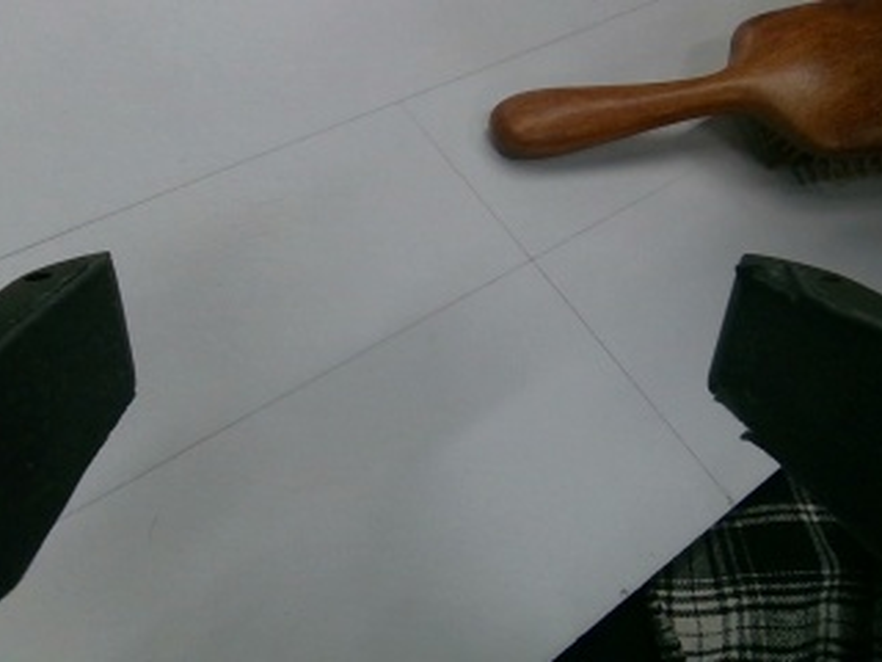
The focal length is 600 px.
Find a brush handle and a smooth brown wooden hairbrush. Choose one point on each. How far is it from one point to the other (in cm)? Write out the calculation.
Brush handle: pixel (547, 122), depth ≈ 23.6 cm
Smooth brown wooden hairbrush: pixel (844, 73), depth ≈ 22.9 cm
Difference across the image ≈ 11.5 cm
Depth difference = 23.6 - 22.9 = 0.7 cm
Distance = √(difference across the image² + depth difference²) = √(11.5² + 0.7²) = 11.5 cm
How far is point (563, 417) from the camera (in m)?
0.198
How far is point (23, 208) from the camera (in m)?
0.212
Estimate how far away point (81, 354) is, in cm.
7.6
